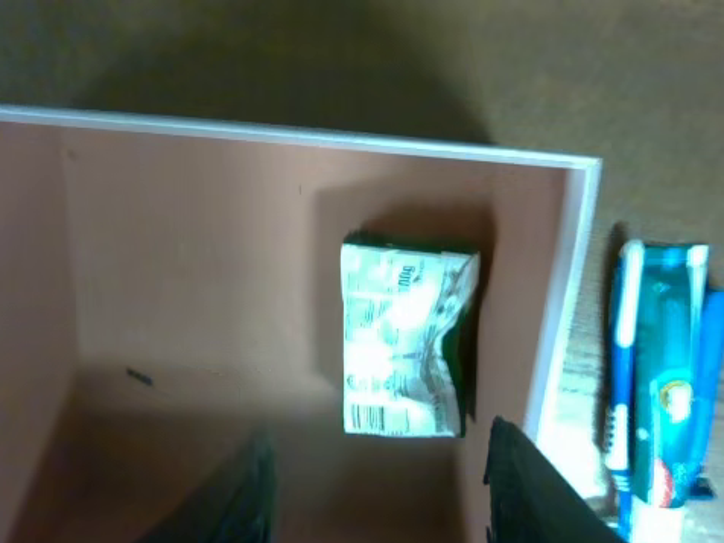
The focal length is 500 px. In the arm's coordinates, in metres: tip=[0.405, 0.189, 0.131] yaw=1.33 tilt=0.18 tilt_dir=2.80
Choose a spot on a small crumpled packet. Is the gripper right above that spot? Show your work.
Small crumpled packet: at (403, 338)
Spot straight below the gripper: (359, 291)
Offset right in the image ≈ 0.018 m
Offset up in the image ≈ -0.020 m
Image right, in the arm's axes = (cos(yaw), sin(yaw)) = (cos(1.33), sin(1.33)) = (0.238, 0.971)
Image up, in the arm's axes = (-sin(yaw), cos(yaw)) = (-0.971, 0.238)
Move = offset right * image right + offset up * image up = 0.018 * (0.238, 0.971) + (-0.020) * (-0.971, 0.238) = (0.024, 0.013) m
New position = tip + move = (0.405, 0.189) + (0.024, 0.013) = (0.429, 0.202) m
Length of the move = sqrt(0.024^2 + 0.013^2) = 0.027 m
Lined up (within 0.02 m)? 0.027 >= 0.02, so no
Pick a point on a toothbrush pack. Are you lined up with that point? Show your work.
Toothbrush pack: at (660, 373)
Spot straight below the gripper: (359, 291)
Offset right in the image ≈ 0.140 m
Offset up in the image ≈ -0.042 m
Image right, in the arm's axes = (cos(yaw), sin(yaw)) = (cos(1.33), sin(1.33)) = (0.238, 0.971)
Image up, in the arm's axes = (-sin(yaw), cos(yaw)) = (-0.971, 0.238)
Move = offset right * image right + offset up * image up = 0.140 * (0.238, 0.971) + (-0.042) * (-0.971, 0.238) = (0.074, 0.126) m
New position = tip + move = (0.405, 0.189) + (0.074, 0.126) = (0.479, 0.315) m
Length of the move = sqrt(0.074^2 + 0.126^2) = 0.146 m
Lined up (within 0.02 m)? 0.146 >= 0.02, so no
